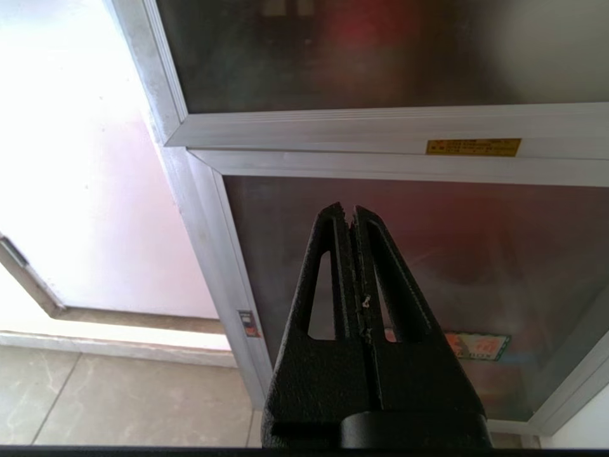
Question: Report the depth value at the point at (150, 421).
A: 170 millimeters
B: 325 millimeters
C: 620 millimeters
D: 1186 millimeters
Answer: D

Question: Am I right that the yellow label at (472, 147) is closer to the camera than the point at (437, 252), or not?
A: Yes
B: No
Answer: A

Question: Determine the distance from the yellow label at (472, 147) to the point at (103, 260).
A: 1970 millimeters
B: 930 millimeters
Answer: B

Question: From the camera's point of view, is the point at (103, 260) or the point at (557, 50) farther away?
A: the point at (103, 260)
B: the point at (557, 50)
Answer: A

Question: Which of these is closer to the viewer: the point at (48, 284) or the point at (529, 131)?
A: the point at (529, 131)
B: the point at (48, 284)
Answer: A

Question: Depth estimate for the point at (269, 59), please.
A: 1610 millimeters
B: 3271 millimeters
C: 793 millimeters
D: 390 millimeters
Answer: D

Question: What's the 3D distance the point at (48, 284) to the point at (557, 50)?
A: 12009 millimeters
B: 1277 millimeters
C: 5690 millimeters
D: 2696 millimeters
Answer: B

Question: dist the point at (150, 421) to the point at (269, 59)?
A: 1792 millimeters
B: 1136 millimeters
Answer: B

